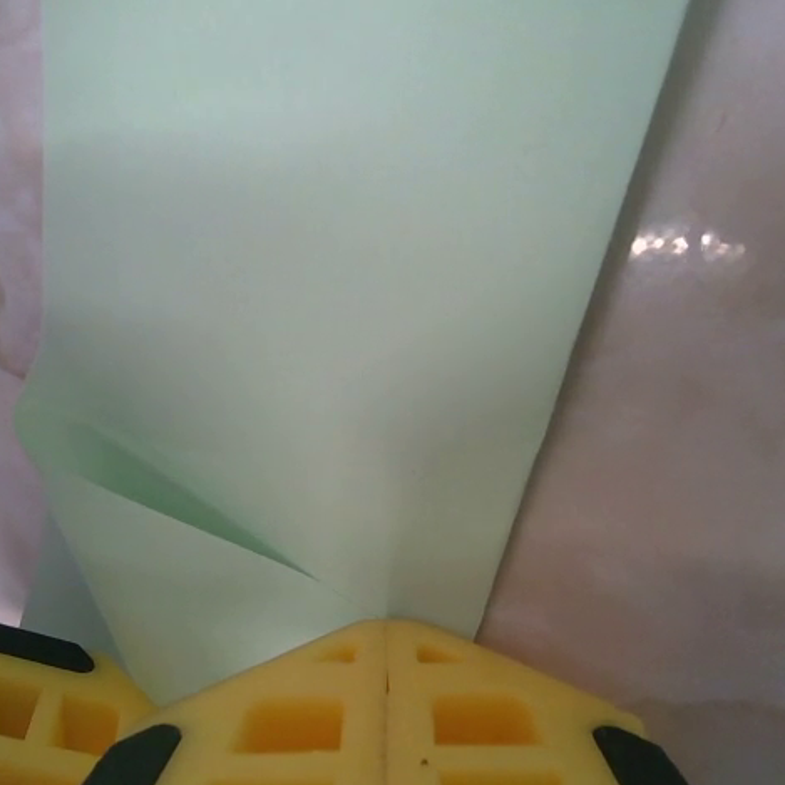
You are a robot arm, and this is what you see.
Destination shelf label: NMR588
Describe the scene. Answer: A pale green sheet of paper lies across a shiny, pinkish surface, with a fold near its lower left. Yellow gripper fingers with black parts reach in from the bottom edge. Small bright reflections show on the surface to the right.
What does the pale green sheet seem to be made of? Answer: Thin paper
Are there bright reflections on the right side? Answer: Yes, there are small bright reflections on the shiny surface at the right.
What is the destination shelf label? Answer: The destination shelf label is NMR588.
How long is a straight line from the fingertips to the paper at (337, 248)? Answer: 5.6 cm away.
